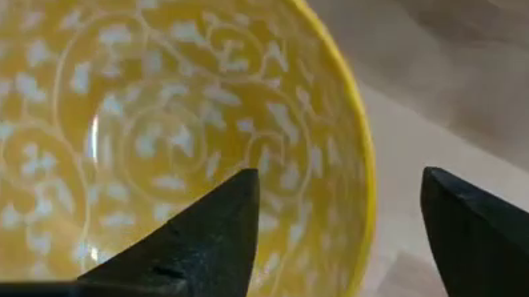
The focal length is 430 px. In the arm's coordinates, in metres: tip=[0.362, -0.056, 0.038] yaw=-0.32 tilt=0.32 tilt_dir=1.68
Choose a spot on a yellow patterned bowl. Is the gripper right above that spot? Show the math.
Yellow patterned bowl: at (113, 108)
Where the gripper would land: (351, 195)
Gap right in the image ≈ -0.083 m
Gap up in the image ≈ 0.020 m
Image right, in the arm's axes = (cos(yaw), sin(yaw)) = (cos(-0.32), sin(-0.32)) = (0.949, -0.315)
Image up, in the arm's axes = (-sin(yaw), cos(yaw)) = (0.315, 0.949)
Move = gap right × image right + gap up × image up = -0.083 × (0.949, -0.315) + 0.020 × (0.315, 0.949) = (-0.072, 0.045) m
New position = tip + move = (0.362, -0.056) + (-0.072, 0.045) = (0.290, -0.011) m
Length of the move = √((-0.072)² + 0.045²) = 0.085 m
Lined up (within 0.02 m)? 0.085 ≥ 0.02, so no
